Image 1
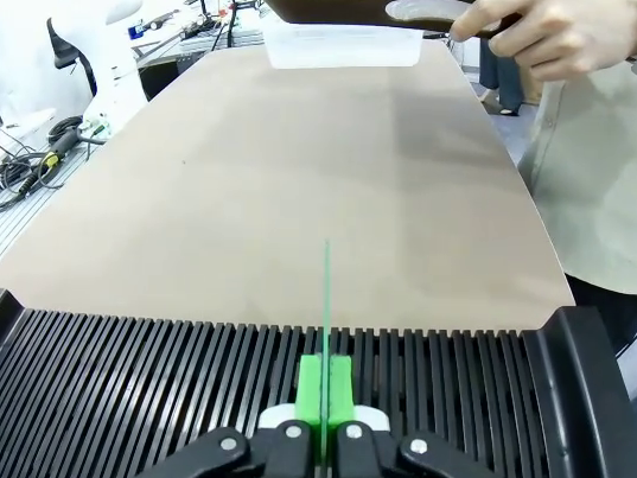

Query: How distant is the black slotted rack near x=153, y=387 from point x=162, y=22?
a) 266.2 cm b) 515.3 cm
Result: a
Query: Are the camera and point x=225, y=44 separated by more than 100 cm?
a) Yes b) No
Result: a
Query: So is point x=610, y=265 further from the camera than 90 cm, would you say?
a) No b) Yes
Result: a
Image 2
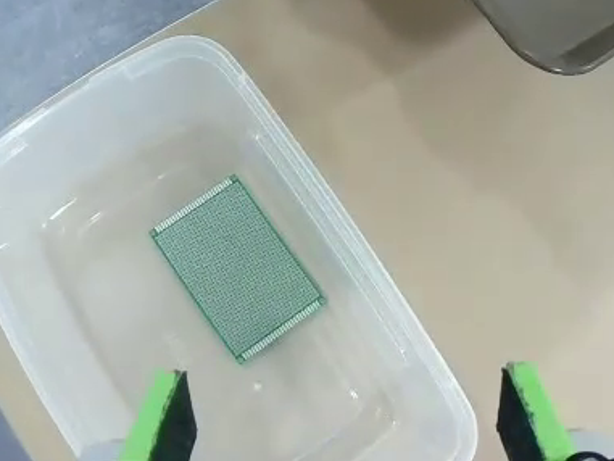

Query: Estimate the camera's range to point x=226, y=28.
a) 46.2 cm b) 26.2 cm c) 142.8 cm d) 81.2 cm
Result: a
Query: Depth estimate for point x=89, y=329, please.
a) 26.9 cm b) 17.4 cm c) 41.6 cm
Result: c
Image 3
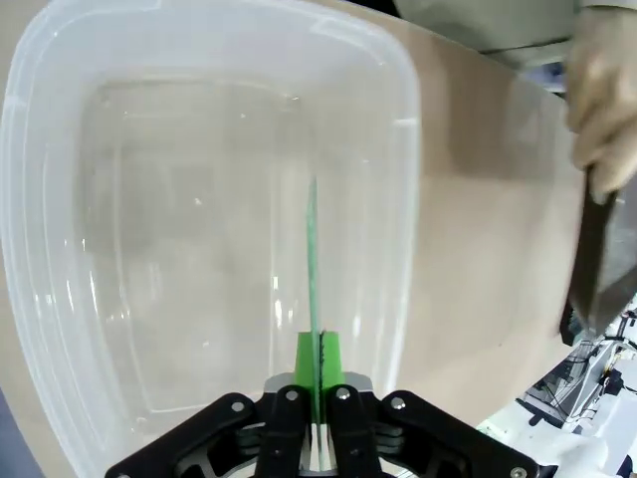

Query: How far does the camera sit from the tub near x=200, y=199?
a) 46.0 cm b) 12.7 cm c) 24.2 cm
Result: c
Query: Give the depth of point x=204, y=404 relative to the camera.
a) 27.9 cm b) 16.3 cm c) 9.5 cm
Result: a
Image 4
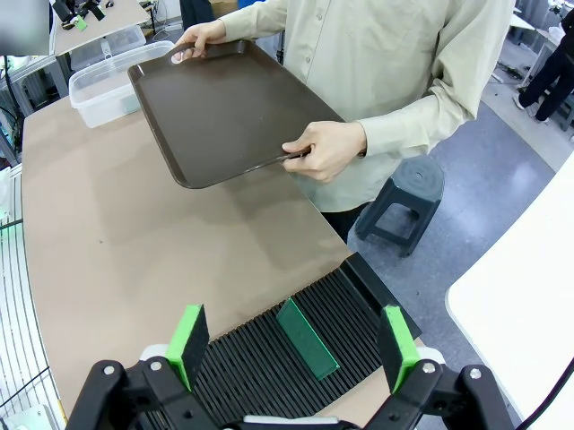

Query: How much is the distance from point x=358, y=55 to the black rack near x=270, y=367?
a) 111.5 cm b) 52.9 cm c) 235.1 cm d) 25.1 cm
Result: b
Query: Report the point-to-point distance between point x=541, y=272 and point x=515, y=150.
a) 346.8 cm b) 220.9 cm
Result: b
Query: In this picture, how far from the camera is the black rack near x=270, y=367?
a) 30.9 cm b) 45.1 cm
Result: b
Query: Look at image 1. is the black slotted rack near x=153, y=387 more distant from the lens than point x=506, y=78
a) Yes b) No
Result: b
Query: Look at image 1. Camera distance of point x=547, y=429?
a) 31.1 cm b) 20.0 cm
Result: b
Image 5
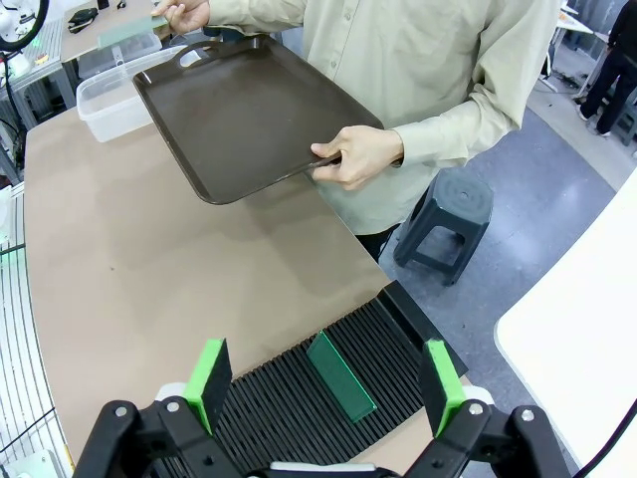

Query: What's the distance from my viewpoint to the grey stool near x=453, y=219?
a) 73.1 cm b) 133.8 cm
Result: b
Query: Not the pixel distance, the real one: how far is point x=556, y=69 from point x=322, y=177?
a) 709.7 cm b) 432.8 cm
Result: b
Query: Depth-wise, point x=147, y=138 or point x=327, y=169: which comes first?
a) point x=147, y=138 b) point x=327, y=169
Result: b
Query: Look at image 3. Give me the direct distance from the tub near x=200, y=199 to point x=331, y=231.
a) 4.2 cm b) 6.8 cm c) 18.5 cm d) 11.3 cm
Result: d
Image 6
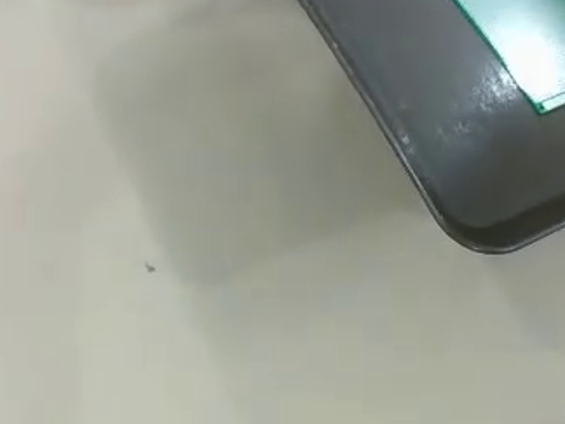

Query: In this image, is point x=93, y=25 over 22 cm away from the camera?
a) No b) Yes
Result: b
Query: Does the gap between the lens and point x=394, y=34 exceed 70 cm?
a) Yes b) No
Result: b
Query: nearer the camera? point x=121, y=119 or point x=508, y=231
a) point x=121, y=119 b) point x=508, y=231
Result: b
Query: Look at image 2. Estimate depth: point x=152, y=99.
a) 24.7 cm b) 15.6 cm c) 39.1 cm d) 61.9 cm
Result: c
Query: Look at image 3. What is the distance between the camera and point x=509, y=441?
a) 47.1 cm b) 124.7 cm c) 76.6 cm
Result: c
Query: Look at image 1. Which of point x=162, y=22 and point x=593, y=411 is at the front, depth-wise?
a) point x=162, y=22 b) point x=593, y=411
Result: b
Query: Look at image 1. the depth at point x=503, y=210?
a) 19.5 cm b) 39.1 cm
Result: b
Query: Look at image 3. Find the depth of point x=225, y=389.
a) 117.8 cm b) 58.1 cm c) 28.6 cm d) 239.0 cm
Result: c
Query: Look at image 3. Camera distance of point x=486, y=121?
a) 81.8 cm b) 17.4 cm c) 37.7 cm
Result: c
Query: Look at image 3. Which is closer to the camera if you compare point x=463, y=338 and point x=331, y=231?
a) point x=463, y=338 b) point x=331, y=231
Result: b
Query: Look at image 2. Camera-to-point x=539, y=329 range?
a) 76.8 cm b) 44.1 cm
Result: b
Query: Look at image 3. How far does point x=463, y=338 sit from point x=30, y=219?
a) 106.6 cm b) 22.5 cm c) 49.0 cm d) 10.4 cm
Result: c
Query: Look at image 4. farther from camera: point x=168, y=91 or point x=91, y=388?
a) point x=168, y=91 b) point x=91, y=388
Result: a
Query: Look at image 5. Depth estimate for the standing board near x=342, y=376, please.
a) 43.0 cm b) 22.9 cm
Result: a
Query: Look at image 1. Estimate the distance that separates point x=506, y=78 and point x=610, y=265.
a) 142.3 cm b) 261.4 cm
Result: b
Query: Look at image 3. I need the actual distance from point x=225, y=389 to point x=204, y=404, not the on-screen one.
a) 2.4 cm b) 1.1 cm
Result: a
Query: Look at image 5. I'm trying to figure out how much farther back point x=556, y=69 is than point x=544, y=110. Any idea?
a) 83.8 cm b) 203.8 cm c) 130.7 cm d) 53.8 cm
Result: d
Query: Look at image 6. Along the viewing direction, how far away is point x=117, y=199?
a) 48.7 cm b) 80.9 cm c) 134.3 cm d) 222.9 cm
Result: a
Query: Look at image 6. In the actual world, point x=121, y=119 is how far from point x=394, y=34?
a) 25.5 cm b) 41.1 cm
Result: a
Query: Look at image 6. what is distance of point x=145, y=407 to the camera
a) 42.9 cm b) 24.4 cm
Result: a
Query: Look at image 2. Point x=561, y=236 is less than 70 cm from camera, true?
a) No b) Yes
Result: b
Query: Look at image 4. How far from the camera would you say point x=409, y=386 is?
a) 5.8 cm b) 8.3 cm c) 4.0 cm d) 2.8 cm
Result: b
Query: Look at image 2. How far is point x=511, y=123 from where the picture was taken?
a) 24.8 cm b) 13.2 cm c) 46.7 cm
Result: c
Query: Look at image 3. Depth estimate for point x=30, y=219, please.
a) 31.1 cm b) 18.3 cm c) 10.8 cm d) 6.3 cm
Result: b
